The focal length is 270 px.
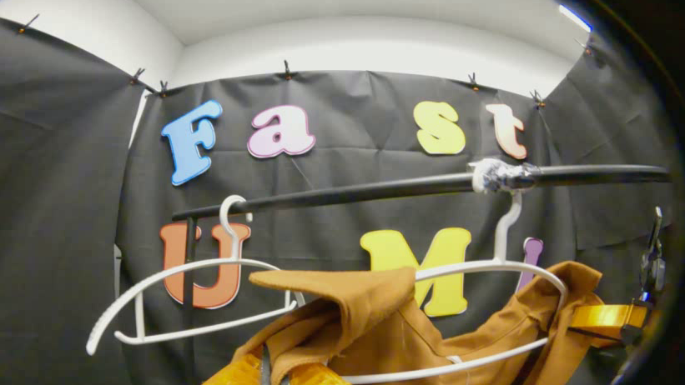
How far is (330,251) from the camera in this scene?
0.717 m

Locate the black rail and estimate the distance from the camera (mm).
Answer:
(379,188), 234 mm

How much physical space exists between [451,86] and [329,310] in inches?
43.15

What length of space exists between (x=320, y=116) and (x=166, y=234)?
0.677 meters

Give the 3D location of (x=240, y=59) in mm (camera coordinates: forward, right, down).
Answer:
(1401, -564, -978)

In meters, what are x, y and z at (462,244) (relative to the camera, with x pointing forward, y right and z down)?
(0.721, 0.363, 0.157)

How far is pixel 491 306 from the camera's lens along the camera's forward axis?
2.282ft

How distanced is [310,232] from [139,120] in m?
0.839

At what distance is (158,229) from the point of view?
2.246 ft

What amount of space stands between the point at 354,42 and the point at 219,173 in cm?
127.6

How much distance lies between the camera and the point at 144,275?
61.9 cm

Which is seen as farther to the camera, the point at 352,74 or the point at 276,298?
the point at 352,74

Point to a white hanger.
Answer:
(501, 245)

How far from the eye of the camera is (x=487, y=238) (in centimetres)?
75.1

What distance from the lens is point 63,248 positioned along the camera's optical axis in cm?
42.3

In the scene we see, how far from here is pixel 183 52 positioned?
4.757ft

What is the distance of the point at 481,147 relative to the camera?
33.59 inches

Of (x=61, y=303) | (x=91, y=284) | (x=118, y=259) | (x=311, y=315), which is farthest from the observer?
(x=118, y=259)

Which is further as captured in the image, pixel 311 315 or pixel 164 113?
pixel 164 113
